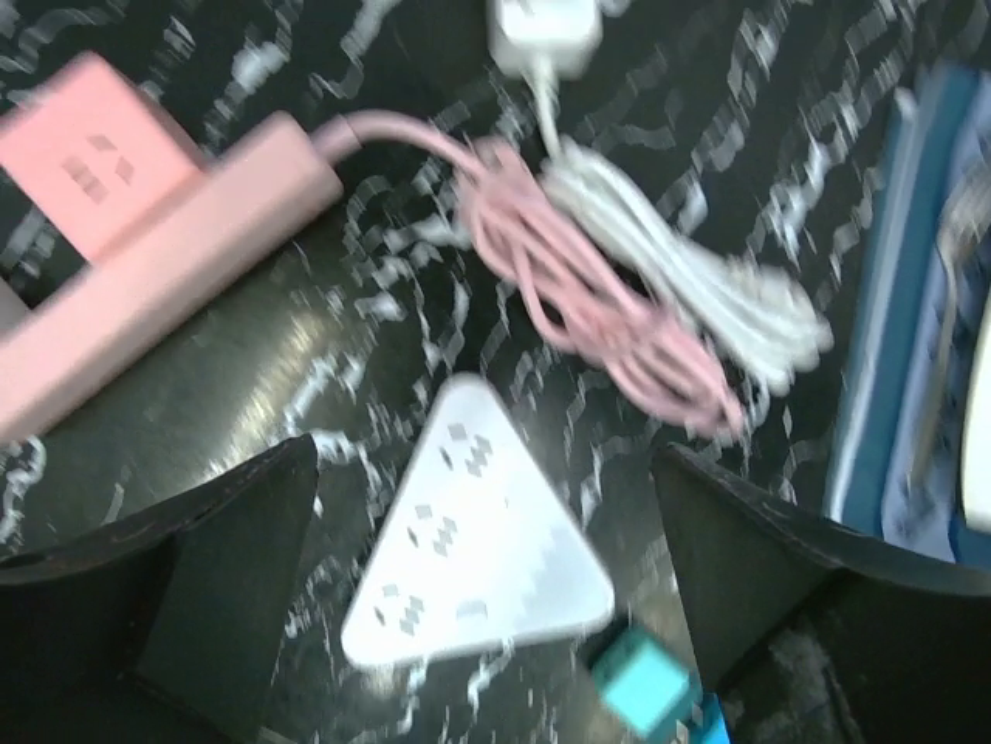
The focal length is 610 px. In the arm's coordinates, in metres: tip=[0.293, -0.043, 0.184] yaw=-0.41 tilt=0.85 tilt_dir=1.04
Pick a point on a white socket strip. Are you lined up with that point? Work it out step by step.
White socket strip: pixel (483, 564)
Going straight down, the gripper lands at: (453, 409)
Offset right in the image ~ 0.015 m
Offset up in the image ~ -0.074 m
Image right, in the arm's axes = (cos(yaw), sin(yaw)) = (cos(-0.41), sin(-0.41)) = (0.917, -0.399)
Image up, in the arm's axes = (-sin(yaw), cos(yaw)) = (0.399, 0.917)
Move = offset right * image right + offset up * image up = 0.015 * (0.917, -0.399) + (-0.074) * (0.399, 0.917) = (-0.016, -0.074) m
New position = tip + move = (0.293, -0.043) + (-0.016, -0.074) = (0.277, -0.117) m
Length of the move = sqrt((-0.016)**2 + (-0.074)**2) = 0.076 m
Lined up (within 0.02 m)? 0.076 >= 0.02, so no
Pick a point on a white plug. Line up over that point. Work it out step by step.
White plug: pixel (552, 34)
Going straight down, the gripper lands at: (453, 409)
Offset right in the image ~ 0.046 m
Offset up in the image ~ 0.182 m
Image right, in the arm's axes = (cos(yaw), sin(yaw)) = (cos(-0.41), sin(-0.41)) = (0.917, -0.399)
Image up, in the arm's axes = (-sin(yaw), cos(yaw)) = (0.399, 0.917)
Move = offset right * image right + offset up * image up = 0.046 * (0.917, -0.399) + 0.182 * (0.399, 0.917) = (0.115, 0.149) m
New position = tip + move = (0.293, -0.043) + (0.115, 0.149) = (0.408, 0.106) m
Length of the move = sqrt(0.115**2 + 0.149**2) = 0.188 m
Lined up before the move (within 0.02 m)? 0.188 >= 0.02, so no
